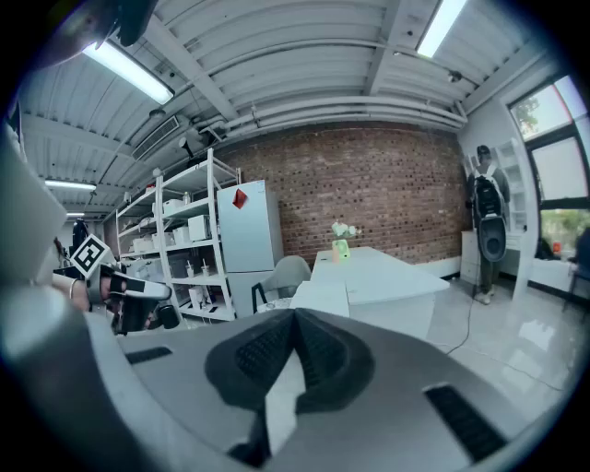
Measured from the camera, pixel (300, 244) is 184.5 cm away.
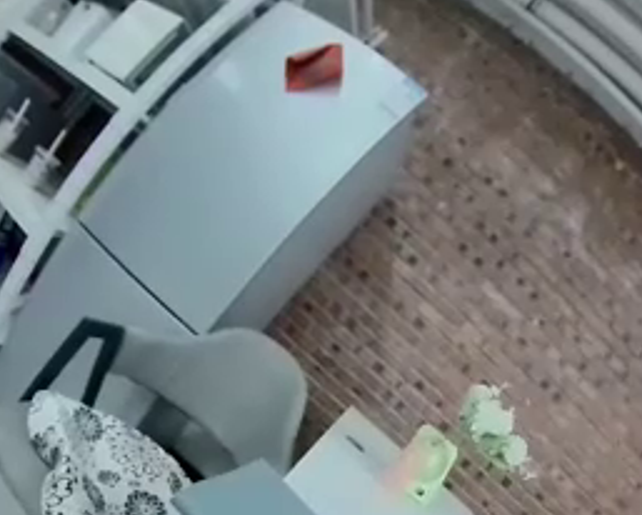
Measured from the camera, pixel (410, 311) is 147.9 cm away.
